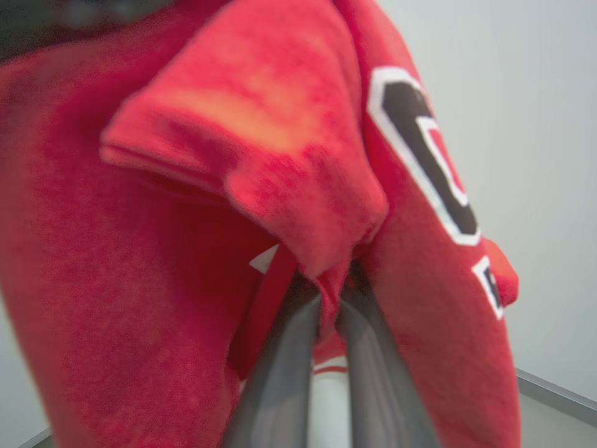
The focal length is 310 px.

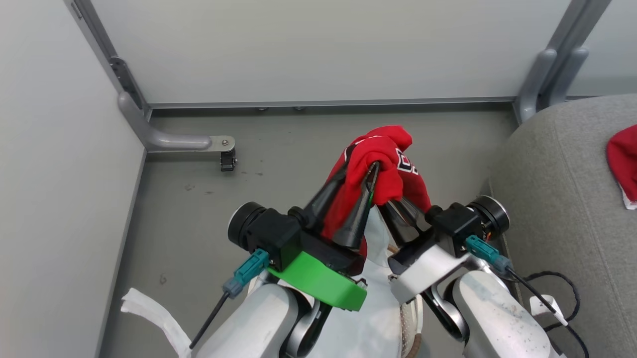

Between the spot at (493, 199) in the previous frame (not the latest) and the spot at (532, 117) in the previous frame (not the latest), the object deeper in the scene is the spot at (493, 199) in the previous frame (not the latest).
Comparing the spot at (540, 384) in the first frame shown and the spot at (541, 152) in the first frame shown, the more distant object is the spot at (540, 384) in the first frame shown.
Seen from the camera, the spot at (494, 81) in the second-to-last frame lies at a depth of 17.8 in.
